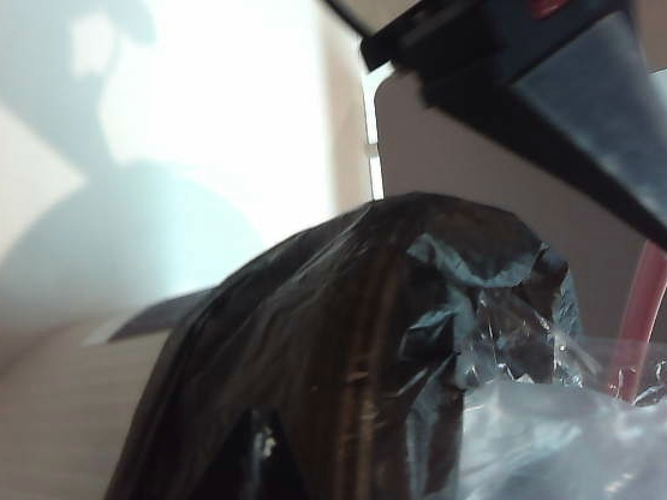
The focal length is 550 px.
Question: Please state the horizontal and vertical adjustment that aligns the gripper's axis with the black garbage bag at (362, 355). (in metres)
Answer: Right by 0.023 metres / down by 0.029 metres.

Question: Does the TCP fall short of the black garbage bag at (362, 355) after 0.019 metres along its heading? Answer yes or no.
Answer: Yes.

